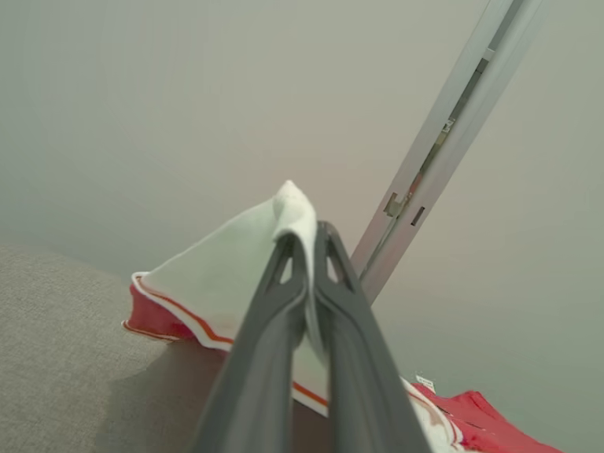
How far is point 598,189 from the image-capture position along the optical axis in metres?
0.61

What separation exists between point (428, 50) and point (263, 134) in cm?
26.5

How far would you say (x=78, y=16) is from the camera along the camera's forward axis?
0.51 metres

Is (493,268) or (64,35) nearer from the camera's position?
(64,35)

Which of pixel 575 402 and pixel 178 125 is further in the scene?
pixel 575 402

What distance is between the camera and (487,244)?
64.4 centimetres

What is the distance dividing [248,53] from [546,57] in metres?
0.43

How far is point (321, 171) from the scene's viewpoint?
59.3cm

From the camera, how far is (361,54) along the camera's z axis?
53.5 centimetres

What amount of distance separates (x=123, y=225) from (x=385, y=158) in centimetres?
43.4

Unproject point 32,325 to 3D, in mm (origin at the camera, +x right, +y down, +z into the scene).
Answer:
(-190, 71, 266)

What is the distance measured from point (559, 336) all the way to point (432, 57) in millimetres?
559

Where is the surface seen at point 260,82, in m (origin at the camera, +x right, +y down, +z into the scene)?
(-0.059, -0.209, 0.545)

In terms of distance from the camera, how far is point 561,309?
68.8 centimetres

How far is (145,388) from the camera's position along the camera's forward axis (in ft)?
0.85

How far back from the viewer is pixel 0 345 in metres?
0.24

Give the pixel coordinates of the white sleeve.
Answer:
(234, 273)

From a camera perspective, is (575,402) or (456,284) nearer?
(456,284)
